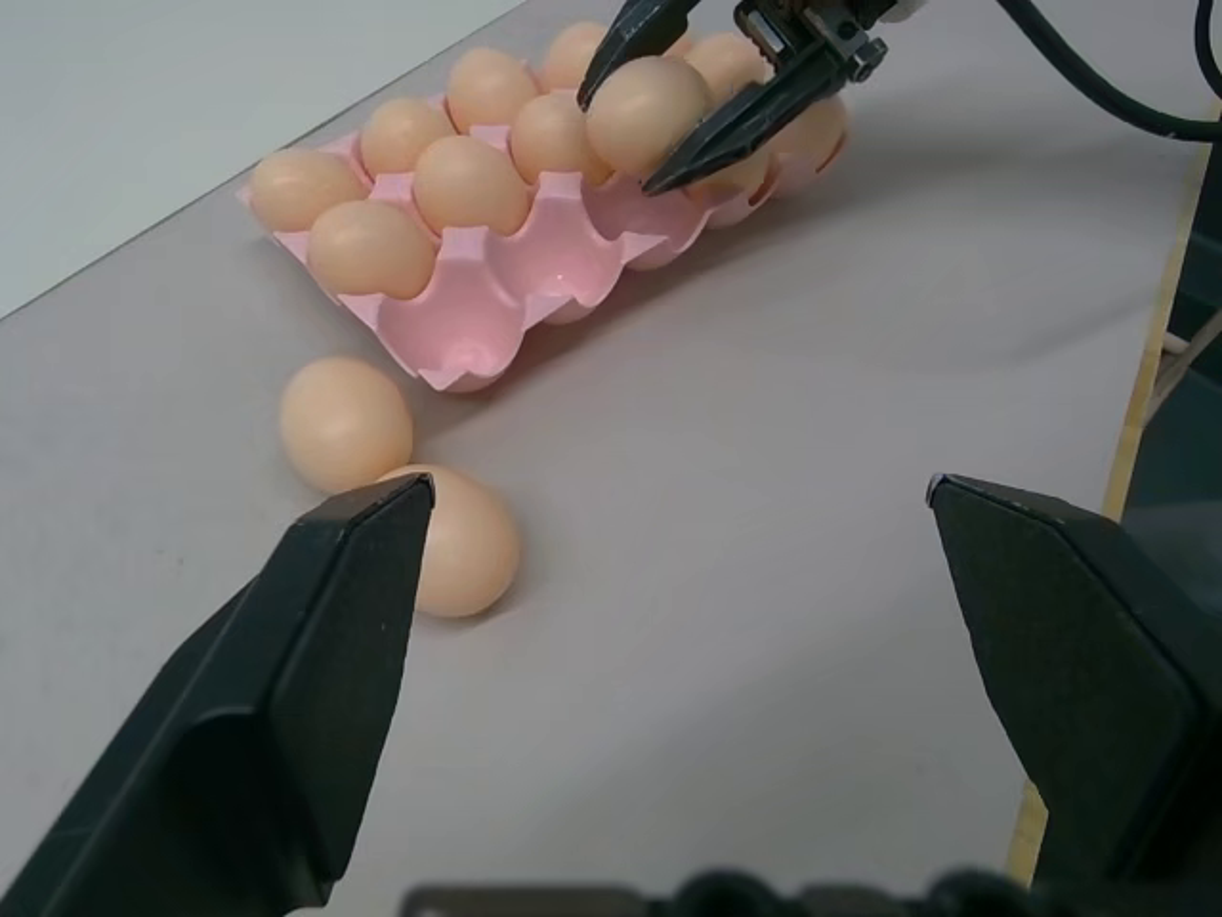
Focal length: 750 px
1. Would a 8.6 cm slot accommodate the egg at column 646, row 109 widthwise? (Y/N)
Y
